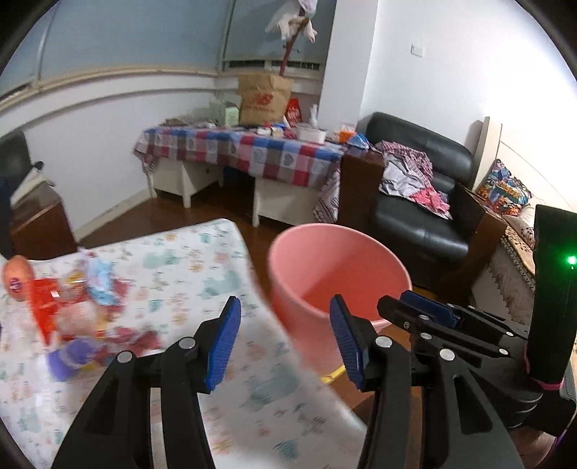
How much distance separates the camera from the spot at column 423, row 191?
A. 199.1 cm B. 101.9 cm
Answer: B
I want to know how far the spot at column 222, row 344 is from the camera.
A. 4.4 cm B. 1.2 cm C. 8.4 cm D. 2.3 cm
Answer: C
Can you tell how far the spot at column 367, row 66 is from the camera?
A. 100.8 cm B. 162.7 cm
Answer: A
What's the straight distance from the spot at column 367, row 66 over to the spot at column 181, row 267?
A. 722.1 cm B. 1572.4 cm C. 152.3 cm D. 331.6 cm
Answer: C
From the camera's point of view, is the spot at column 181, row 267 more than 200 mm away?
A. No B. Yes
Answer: B
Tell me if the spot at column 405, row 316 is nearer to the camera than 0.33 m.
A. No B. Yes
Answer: B
